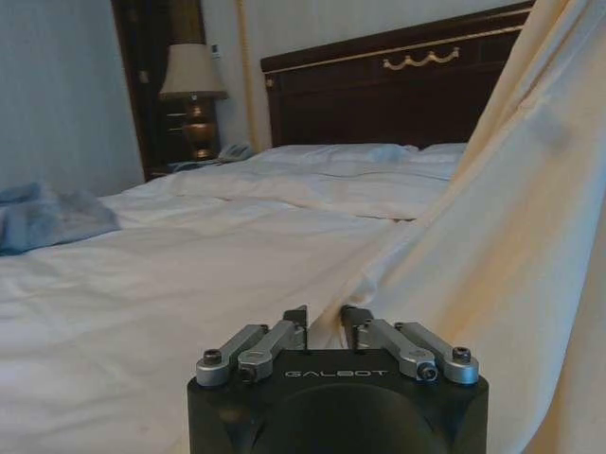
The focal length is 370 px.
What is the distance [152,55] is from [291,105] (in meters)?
1.877

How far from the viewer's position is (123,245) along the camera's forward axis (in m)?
0.734

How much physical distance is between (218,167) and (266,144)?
928 millimetres

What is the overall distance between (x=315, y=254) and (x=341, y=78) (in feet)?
5.142

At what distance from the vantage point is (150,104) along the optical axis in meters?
3.350

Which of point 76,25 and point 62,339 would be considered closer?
point 62,339

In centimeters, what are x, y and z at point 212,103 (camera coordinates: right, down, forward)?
(-65.5, -91.1, 263.8)

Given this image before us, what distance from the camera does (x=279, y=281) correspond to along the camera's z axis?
54.4 cm

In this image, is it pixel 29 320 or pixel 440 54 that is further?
pixel 440 54

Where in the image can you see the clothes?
(492, 236)

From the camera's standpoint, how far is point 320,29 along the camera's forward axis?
1.999 metres

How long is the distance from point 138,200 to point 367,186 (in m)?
0.859

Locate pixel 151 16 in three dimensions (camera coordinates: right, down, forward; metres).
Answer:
(-1.343, -1.892, 3.246)

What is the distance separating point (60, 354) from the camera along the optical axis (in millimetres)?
386

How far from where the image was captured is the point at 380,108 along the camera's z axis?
6.113 feet

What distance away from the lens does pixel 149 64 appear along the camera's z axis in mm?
3301

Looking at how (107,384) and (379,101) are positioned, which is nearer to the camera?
(107,384)

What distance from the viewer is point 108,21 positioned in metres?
3.134
